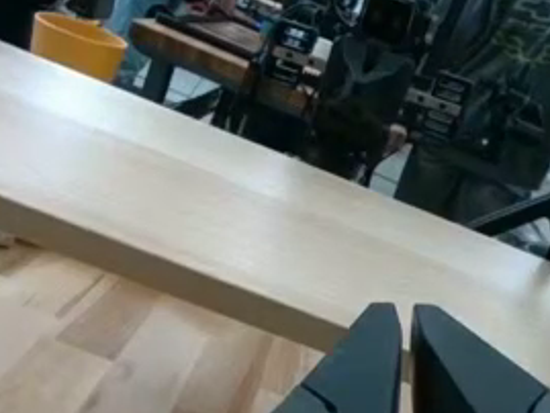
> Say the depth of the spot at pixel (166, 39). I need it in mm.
1901 millimetres
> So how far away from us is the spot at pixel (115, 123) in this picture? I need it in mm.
351 millimetres
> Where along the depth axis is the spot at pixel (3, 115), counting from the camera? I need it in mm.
299 millimetres
